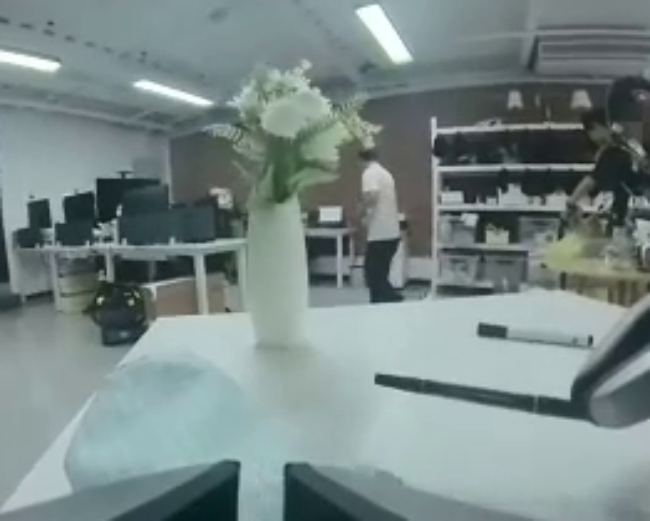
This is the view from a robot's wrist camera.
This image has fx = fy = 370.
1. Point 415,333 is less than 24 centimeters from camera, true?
no
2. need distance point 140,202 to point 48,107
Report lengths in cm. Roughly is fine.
Just about 255 centimeters.
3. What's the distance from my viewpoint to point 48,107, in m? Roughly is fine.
The depth is 3.71 meters.
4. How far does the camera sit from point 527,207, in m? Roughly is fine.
It's roughly 3.76 meters from the lens.
